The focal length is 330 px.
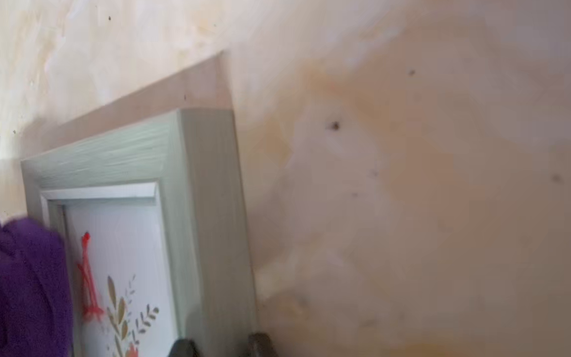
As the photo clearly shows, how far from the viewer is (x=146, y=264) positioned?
0.368 ft

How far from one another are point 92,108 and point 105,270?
7.0 cm

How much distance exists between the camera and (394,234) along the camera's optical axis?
0.251 ft

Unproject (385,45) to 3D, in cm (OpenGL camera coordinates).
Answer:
(1.9, 2.5, -7.4)

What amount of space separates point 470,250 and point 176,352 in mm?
68

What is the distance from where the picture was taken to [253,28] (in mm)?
90

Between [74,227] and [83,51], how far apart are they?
0.08 metres

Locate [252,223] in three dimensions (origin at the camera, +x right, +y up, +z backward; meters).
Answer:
(-0.010, -0.012, -0.097)

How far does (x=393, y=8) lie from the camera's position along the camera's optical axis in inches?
2.84

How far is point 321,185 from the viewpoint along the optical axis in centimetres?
8.4

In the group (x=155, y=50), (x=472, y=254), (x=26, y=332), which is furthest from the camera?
(x=26, y=332)

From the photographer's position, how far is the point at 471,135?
2.68 inches

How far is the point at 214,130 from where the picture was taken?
0.09 m

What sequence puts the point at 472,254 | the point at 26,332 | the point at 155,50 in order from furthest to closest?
1. the point at 26,332
2. the point at 155,50
3. the point at 472,254

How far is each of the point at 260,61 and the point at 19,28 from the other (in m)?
0.20

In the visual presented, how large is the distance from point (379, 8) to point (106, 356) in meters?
0.16

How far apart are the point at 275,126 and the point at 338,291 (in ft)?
0.14

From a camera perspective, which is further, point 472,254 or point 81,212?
point 81,212

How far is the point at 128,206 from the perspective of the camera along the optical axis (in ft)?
0.37

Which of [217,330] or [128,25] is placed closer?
[217,330]

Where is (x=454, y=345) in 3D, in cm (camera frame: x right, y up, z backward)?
(3.1, -3.0, -7.3)

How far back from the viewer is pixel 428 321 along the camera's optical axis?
2.96 inches

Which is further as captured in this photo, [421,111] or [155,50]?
[155,50]
